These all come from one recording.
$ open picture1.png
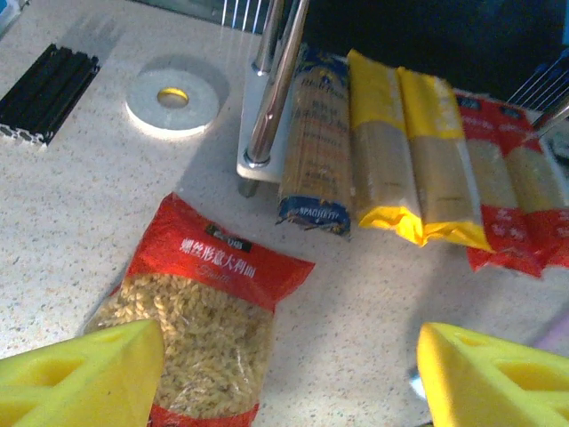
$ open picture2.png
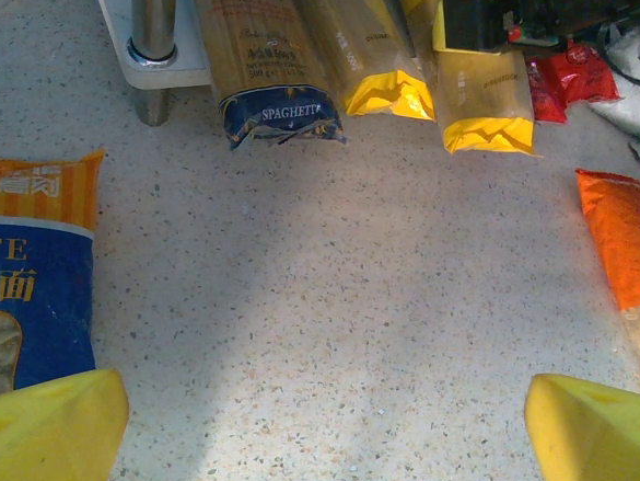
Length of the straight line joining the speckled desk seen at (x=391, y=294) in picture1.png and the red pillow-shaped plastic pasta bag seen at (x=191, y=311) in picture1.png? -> 23.8 cm.
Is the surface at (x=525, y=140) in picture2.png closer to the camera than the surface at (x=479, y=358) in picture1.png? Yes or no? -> No.
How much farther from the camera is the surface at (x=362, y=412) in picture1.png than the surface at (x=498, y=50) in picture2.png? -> 5.8 cm.
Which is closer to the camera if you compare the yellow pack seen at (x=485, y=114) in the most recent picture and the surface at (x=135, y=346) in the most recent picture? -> The surface at (x=135, y=346) in the most recent picture.
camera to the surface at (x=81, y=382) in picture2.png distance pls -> 8.2 cm.
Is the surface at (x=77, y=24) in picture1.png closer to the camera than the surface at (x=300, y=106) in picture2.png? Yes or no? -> No.
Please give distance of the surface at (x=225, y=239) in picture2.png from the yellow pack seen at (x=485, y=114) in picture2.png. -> 20.5 cm.
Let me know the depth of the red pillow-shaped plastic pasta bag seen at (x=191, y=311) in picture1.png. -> 30.4 cm.
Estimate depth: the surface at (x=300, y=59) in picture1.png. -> 46.0 cm.
